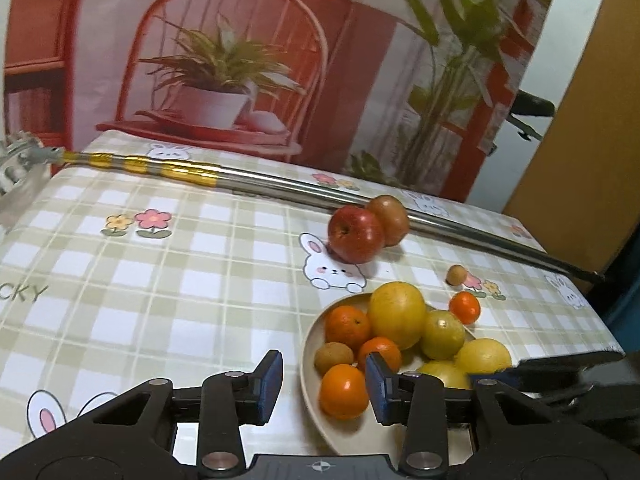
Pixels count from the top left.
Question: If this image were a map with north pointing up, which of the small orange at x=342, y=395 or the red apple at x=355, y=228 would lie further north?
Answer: The red apple

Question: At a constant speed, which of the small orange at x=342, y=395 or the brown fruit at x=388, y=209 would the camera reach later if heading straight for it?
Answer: The brown fruit

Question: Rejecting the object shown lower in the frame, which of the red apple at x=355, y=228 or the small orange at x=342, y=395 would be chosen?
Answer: The red apple

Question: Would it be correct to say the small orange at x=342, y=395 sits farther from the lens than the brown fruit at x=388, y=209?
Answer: No

